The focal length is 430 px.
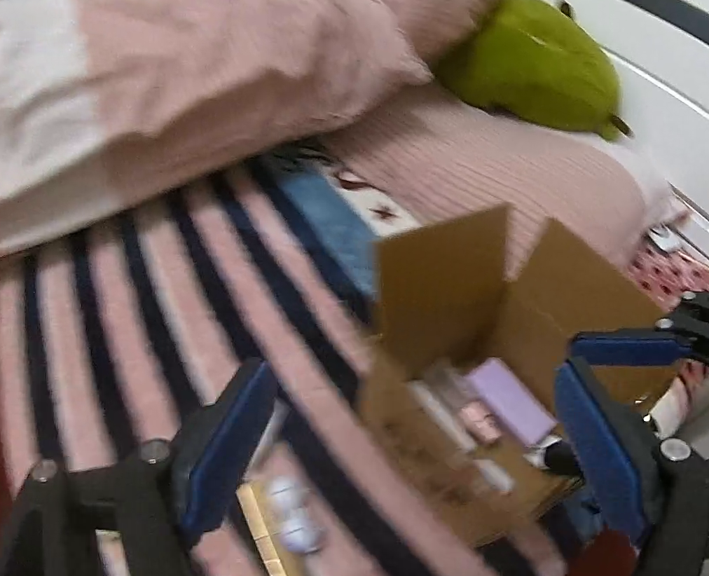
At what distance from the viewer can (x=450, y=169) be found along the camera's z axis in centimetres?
54.0

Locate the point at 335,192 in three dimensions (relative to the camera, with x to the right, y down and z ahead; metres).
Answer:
(-0.027, -0.131, 0.584)

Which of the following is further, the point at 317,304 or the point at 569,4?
the point at 569,4

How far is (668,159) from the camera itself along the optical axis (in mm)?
583

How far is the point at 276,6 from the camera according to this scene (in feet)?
1.557

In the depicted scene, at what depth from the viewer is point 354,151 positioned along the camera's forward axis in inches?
24.10

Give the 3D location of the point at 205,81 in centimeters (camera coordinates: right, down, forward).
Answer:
(-18.3, -23.6, 44.4)

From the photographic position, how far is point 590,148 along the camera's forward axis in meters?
0.564

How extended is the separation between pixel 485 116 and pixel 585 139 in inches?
6.90

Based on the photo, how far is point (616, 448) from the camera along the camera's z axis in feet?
0.244

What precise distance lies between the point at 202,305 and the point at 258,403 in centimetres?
33.6

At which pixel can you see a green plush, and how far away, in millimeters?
[529, 61], 573 millimeters

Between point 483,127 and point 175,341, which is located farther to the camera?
point 483,127

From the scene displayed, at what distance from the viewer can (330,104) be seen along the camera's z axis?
1.778 ft

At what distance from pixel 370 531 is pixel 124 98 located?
1.620 ft

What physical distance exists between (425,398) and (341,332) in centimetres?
10.8

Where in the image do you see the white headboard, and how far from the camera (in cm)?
(663, 40), 51.3 cm

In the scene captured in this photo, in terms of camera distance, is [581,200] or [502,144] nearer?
[581,200]

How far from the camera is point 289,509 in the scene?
0.924ft
